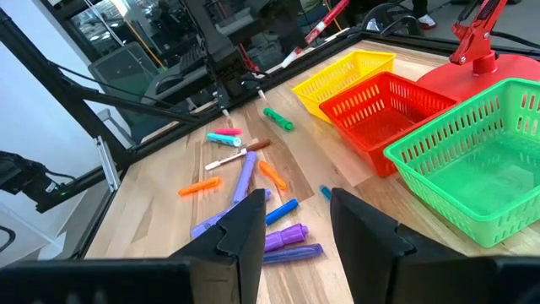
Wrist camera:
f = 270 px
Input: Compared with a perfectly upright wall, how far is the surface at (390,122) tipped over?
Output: 89°.
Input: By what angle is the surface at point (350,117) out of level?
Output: 77°.
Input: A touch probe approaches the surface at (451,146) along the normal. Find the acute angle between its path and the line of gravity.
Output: 80°.
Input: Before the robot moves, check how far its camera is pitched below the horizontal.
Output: 30°.
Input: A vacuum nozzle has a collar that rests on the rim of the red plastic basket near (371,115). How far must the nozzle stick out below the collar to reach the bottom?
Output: 5.4 centimeters.
